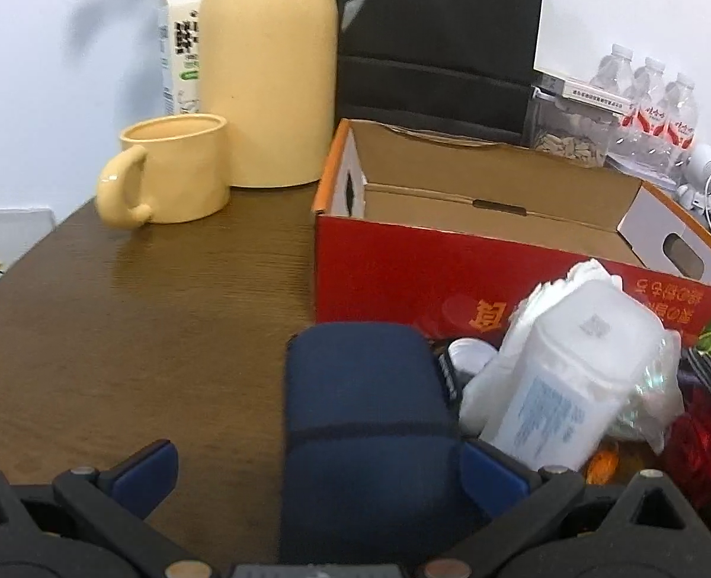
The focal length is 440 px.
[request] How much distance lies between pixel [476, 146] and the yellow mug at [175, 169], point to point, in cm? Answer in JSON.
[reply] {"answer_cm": 27.3}
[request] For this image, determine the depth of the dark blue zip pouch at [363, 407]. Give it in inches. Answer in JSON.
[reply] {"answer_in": 6.6}
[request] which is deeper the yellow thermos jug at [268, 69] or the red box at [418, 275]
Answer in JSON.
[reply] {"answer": "yellow thermos jug"}
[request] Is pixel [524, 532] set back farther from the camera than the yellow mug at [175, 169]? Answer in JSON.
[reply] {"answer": false}
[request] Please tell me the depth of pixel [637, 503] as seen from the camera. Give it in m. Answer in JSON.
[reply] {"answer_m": 0.073}
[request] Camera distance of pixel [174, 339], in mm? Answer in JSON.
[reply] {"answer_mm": 232}
